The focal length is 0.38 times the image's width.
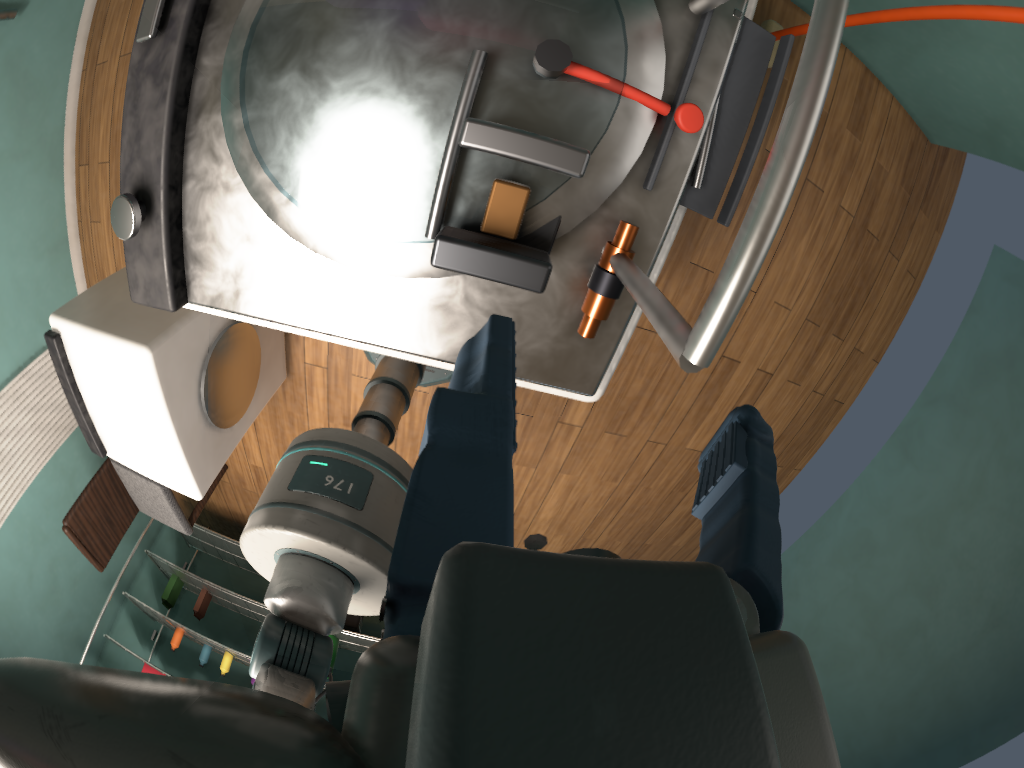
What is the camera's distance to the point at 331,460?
2.142 ft

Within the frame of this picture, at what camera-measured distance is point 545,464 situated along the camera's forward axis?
208.5 centimetres

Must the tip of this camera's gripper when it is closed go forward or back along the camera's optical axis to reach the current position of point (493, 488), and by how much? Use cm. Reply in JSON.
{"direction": "back", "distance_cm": 7.9}

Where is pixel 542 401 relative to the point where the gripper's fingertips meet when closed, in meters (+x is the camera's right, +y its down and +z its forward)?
(0.147, 0.095, 1.690)

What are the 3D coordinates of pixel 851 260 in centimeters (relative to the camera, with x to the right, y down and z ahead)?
(170.6, -62.1, 134.7)

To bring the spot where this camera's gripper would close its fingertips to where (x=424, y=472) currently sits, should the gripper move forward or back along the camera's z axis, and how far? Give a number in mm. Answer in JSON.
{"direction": "back", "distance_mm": 80}

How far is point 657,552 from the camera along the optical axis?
2675 millimetres

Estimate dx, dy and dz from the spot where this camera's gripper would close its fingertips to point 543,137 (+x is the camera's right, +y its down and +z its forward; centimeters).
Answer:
(3.0, -20.8, 14.6)

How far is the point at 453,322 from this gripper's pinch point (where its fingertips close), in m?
0.373

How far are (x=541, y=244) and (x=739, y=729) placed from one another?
17.53 inches

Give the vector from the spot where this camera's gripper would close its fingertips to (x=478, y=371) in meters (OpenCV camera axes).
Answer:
(-0.007, 0.008, -0.040)

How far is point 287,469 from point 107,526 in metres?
2.224

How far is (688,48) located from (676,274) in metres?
1.267

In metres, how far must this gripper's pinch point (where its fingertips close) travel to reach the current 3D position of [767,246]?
0.168

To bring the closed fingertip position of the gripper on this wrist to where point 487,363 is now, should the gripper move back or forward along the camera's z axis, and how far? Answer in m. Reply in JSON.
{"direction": "back", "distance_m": 0.040}

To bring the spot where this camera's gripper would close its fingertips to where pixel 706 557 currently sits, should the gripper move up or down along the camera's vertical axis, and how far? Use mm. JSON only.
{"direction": "down", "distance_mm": 62}

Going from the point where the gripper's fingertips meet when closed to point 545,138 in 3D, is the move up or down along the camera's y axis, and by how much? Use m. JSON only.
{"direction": "up", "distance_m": 0.207}

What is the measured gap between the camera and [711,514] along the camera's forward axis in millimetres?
115

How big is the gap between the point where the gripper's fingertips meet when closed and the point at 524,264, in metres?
0.238

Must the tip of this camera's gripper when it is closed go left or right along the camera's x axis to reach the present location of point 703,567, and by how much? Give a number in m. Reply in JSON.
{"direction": "right", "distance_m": 0.023}
